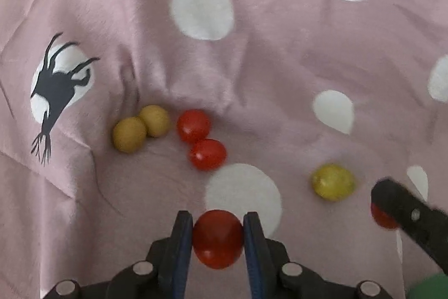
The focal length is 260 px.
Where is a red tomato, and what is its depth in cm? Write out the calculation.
Pixel: (217, 244)
Edges: (218, 209), (218, 270)
Size in pixels = 270 - 209 = 61 px
True size ≈ 2.9 cm
Depth = focal length * true size / size in pixels = 260 * 2.9 / 61 = 12.4 cm
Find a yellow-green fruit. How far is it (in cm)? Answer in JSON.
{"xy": [332, 182], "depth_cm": 22.7}
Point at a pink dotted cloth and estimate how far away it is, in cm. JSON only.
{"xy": [262, 47], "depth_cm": 25.8}
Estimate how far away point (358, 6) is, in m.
0.208
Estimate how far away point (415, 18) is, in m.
0.197
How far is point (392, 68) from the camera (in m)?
0.249
